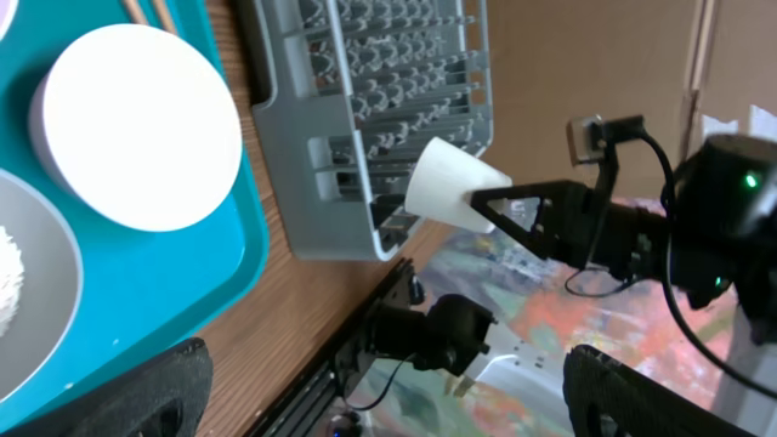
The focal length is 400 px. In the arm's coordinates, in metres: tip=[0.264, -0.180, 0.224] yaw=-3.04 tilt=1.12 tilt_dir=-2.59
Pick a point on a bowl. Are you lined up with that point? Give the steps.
Bowl: at (136, 134)
Going straight down, the gripper lands at: (6, 271)
Gap right in the image ~ 0.071 m
Gap up in the image ~ 0.080 m
Image right, in the arm's axes = (cos(yaw), sin(yaw)) = (cos(-3.04), sin(-3.04)) = (-0.995, -0.101)
Image up, in the arm's axes = (-sin(yaw), cos(yaw)) = (0.101, -0.995)
Move = gap right * image right + gap up * image up = 0.071 * (-0.995, -0.101) + 0.080 * (0.101, -0.995) = (-0.063, -0.087) m
Target = tip + move = (0.264, -0.180) + (-0.063, -0.087) = (0.201, -0.267) m
Length of the move = sqrt((-0.063)**2 + (-0.087)**2) = 0.107 m
Lined up (within 0.02 m)? 0.107 >= 0.02, so no
